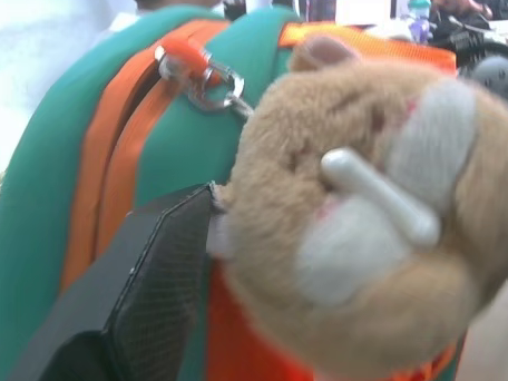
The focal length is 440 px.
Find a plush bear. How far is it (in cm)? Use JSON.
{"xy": [378, 199], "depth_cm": 8.3}
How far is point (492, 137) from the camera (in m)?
0.086
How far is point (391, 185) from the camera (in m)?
0.085
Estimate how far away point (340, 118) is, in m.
0.091
